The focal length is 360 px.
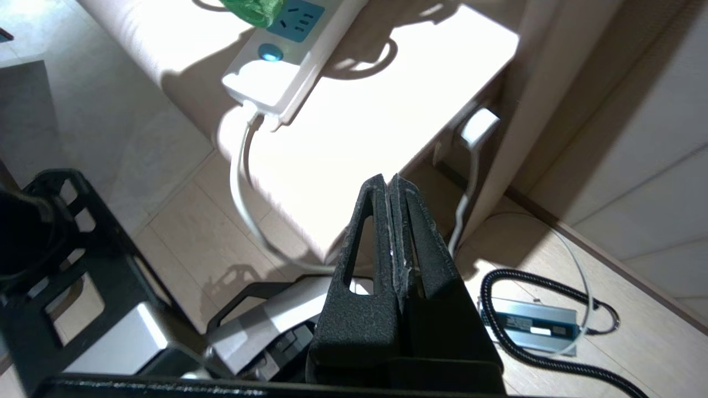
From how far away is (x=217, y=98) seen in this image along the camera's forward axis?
29.6cm

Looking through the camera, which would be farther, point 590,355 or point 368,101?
point 590,355

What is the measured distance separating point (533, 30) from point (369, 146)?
11.7cm

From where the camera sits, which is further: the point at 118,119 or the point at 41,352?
the point at 118,119

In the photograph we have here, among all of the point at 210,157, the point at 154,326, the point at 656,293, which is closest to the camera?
the point at 154,326

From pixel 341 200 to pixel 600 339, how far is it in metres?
0.955

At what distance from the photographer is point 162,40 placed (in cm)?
33.6

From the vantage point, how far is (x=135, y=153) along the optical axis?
1197 millimetres

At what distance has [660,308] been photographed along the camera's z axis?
34.33 inches

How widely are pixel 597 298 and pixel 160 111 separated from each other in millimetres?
1439

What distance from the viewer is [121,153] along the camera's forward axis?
3.977ft

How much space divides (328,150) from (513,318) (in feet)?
2.671

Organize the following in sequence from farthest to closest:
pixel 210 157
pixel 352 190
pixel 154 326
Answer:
pixel 210 157 → pixel 154 326 → pixel 352 190

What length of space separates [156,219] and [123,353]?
887mm

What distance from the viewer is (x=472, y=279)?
95.7cm

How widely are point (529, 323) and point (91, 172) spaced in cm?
143.9

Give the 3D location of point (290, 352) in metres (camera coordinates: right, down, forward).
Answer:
(-0.137, 0.316, 0.729)

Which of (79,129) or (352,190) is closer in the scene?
(352,190)

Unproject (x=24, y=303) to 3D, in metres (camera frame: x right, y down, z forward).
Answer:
(-0.349, 0.110, 0.370)

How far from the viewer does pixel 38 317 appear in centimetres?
36.5

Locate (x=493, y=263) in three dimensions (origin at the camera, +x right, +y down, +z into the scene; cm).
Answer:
(36.5, 17.3, 96.0)

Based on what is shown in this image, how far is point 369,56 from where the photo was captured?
0.263 metres

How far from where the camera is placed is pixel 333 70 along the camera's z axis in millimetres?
269
